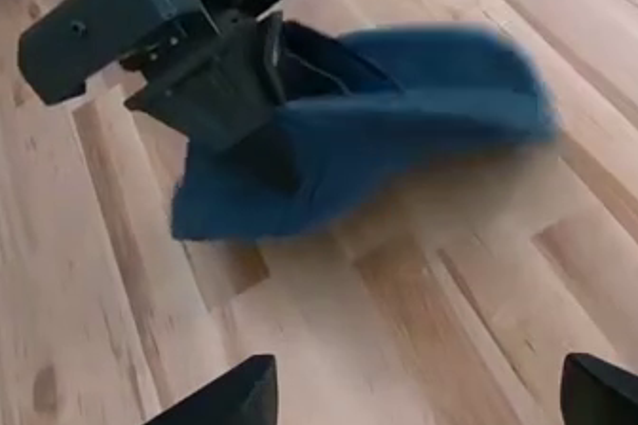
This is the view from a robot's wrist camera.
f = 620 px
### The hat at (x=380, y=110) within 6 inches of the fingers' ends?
No

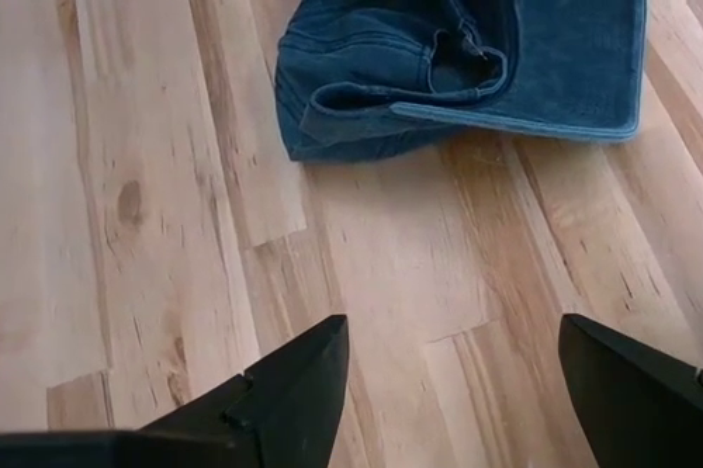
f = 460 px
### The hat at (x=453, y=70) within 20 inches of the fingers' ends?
Yes

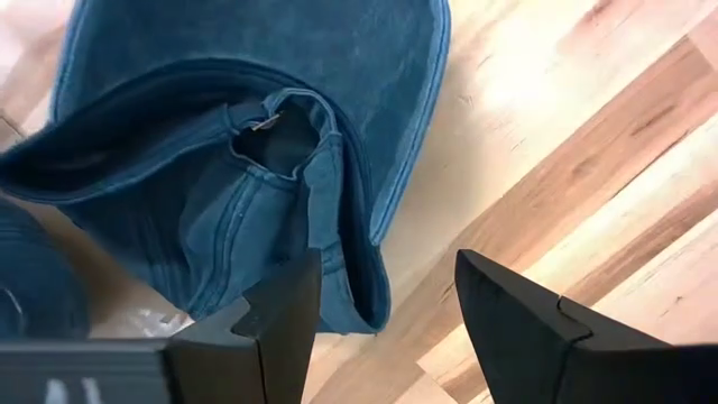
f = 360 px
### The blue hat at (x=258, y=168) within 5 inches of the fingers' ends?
Yes

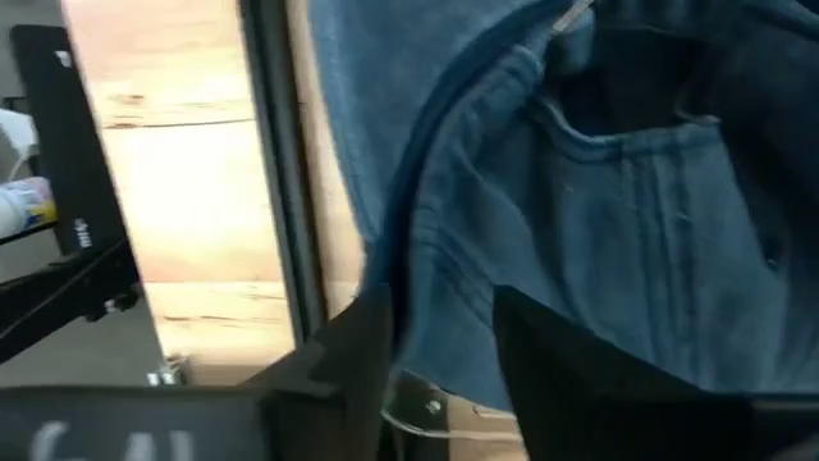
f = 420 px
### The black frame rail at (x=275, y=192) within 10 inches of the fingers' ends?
Yes

